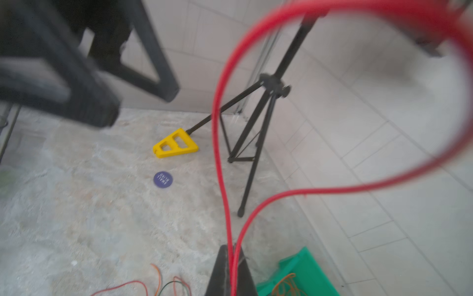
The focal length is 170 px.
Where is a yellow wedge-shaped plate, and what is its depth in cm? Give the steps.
Position in the image: (176, 150)
Opposite edges: (161, 158), (190, 138)
Size in pixels = sqrt((190 - 161)^2 + (158 - 138)^2) = 35 px
Real size: about 11.5 cm
Distance = focal length * real size / size in pixels = 170 * 11.5 / 35 = 55.9 cm
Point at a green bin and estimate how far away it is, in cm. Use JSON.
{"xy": [311, 280], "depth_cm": 39.1}
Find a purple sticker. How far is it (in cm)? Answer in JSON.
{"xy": [163, 178], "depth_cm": 46.0}
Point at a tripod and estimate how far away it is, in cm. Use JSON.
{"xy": [276, 90], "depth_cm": 36.6}
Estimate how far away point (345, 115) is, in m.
0.46
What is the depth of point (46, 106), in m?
0.08
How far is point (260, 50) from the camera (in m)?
0.69
